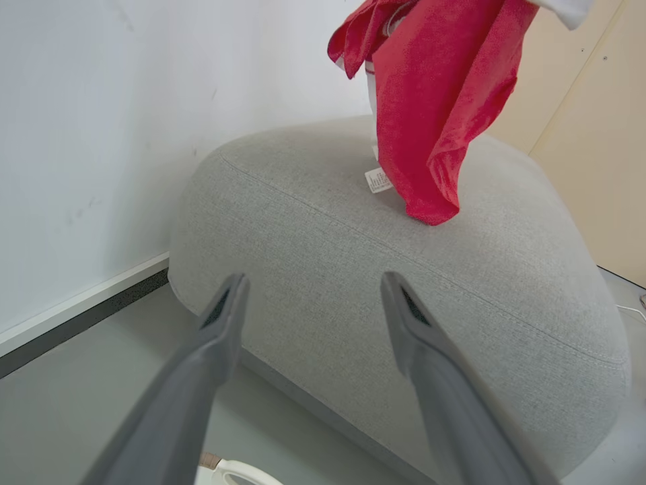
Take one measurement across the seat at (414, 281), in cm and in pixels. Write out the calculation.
Real size ≈ 51.8 cm
Endpoints: (225, 144), (613, 425)
Size in pixels = √((613 - 225)² + (425 - 144)²) = 479 px
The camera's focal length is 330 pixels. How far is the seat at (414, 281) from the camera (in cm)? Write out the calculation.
Distance = focal length × real size / size in pixels = 330 × 51.8 / 479 = 35.7 cm
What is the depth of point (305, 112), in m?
0.811
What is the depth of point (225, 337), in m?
0.084
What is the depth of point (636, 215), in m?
1.245
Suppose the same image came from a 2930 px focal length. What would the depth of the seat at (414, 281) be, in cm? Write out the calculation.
Distance = focal length × real size / size in pixels = 2930 × 51.8 / 479 = 316.9 cm
